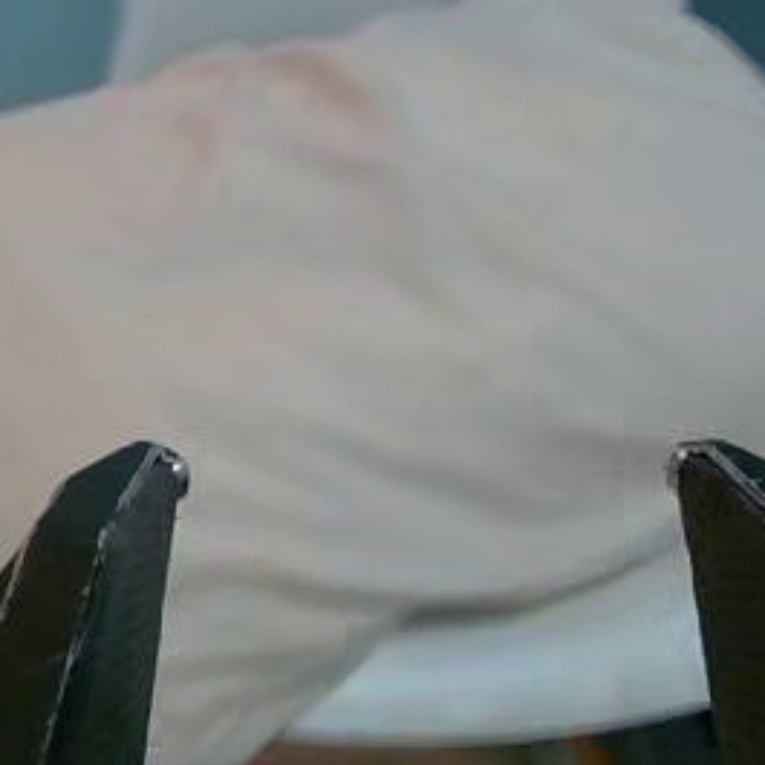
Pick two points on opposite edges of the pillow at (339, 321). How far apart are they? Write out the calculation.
Real size ≈ 30.5 cm
Edge pixels: (213, 56), (474, 603)
Size in pixels = √((474 - 213)² + (603 - 56)²) = 606 px
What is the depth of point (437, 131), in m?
0.58
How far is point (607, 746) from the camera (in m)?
0.74
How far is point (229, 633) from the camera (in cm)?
47.9
